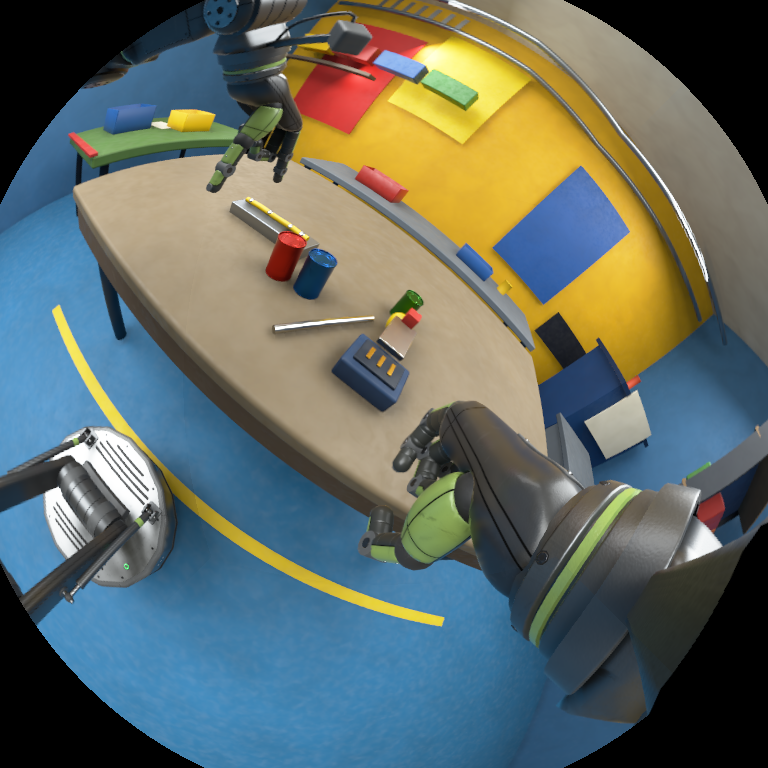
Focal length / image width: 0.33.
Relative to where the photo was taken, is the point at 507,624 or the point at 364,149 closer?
the point at 507,624

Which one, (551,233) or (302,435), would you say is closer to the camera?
(302,435)

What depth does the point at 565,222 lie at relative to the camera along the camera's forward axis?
1.825 meters

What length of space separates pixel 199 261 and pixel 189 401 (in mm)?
785

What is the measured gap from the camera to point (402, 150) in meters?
1.965

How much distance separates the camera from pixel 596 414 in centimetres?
185.0

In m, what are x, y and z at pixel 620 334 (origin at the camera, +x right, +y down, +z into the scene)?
(3.054, -0.639, 2.252)

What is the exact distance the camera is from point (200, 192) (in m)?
0.466

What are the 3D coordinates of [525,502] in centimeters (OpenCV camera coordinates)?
(4.2, 3.5, 6.2)

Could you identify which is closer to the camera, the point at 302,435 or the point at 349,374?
the point at 302,435

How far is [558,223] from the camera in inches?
73.58

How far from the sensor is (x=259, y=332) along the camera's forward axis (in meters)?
0.388

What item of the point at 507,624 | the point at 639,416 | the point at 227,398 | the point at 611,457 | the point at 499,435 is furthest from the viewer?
the point at 611,457

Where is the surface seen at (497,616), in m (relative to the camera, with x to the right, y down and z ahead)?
(0.784, 1.606, 1.116)

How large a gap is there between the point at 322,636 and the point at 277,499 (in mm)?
657

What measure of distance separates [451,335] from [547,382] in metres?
2.461

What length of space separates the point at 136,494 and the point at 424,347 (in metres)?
0.957

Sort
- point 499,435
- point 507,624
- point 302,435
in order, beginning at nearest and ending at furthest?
point 499,435 < point 302,435 < point 507,624

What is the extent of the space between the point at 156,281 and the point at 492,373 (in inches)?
37.21

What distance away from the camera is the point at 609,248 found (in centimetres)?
173.7

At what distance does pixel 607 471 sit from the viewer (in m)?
2.154

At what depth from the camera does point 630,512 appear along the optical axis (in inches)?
1.37

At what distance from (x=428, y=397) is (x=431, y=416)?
1.273 feet
